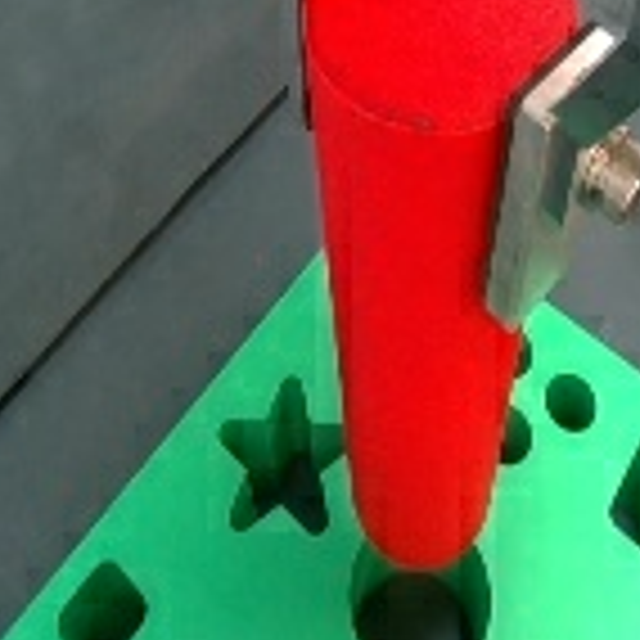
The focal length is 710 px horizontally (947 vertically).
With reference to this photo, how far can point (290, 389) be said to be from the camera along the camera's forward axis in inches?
12.24

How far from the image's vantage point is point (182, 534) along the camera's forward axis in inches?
10.92

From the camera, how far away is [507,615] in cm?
25.4

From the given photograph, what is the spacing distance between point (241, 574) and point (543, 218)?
18.4 centimetres

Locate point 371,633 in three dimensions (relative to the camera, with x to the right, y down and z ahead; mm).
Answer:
(22, 100, 300)

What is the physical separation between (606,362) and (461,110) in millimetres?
211

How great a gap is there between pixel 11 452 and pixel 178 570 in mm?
130

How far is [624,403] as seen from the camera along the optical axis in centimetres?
29.1

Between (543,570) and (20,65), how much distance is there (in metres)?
0.311

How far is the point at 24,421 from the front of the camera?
1.192 ft

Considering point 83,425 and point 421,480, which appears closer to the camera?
point 421,480

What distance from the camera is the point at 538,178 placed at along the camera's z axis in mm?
113

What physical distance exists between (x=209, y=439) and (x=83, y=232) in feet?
0.468

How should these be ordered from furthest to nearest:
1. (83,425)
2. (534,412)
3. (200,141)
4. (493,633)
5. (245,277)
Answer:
(200,141), (245,277), (83,425), (534,412), (493,633)

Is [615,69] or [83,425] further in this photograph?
[83,425]

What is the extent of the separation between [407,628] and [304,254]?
17.0 cm

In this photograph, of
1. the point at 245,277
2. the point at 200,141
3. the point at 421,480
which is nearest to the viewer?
the point at 421,480

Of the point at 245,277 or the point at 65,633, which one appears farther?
the point at 245,277

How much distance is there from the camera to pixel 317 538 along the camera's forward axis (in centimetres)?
27.2

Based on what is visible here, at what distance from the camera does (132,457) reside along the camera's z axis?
0.351 metres

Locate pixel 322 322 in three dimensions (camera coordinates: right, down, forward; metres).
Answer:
(0.002, 0.001, 0.319)

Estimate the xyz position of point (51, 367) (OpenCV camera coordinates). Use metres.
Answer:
(-0.138, 0.018, 0.377)

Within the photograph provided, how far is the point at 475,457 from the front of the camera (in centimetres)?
18.9
